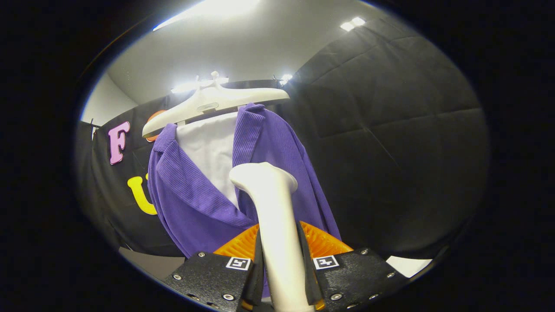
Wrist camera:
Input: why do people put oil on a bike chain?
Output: oil cuts down friction and helps keep the chain from rusting.
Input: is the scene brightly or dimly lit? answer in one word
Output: brightly
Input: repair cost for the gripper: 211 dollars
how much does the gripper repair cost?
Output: 211 dollars
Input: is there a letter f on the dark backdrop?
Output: yes, there is
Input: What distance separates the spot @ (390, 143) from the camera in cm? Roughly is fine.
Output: Approx. 43 centimetres
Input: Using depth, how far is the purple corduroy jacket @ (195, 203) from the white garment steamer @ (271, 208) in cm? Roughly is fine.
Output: Approx. 15 centimetres
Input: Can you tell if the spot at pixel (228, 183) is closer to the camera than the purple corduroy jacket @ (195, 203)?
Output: No
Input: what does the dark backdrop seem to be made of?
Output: it looks like it's made of black fabric.
